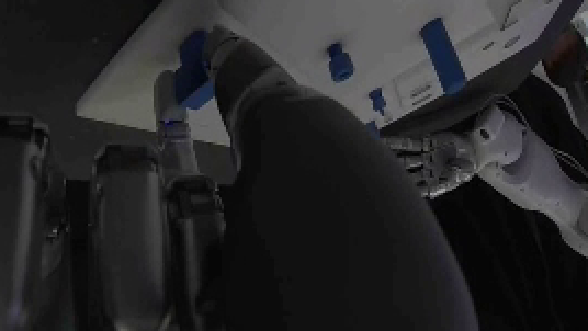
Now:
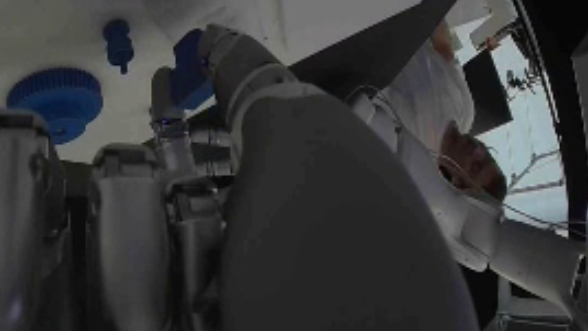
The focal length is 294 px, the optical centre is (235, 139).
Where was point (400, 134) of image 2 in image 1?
[525, 134]
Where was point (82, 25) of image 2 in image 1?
[363, 92]
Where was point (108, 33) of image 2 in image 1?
[374, 95]
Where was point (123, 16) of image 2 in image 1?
[382, 86]
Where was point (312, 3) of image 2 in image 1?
[468, 64]
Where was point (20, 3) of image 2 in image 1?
[347, 88]
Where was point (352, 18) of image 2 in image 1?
[489, 62]
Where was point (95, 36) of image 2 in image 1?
[365, 95]
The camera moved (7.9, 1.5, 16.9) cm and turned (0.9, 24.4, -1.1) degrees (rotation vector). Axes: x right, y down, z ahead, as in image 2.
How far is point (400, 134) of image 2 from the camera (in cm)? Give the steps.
Match in image 1: (525, 134)
Lens distortion: too large to triangulate
Estimated depth ≈ 40.4 cm
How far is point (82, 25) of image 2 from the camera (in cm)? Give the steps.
Match in image 1: (363, 92)
Lens distortion: too large to triangulate
Estimated depth ≈ 13.1 cm
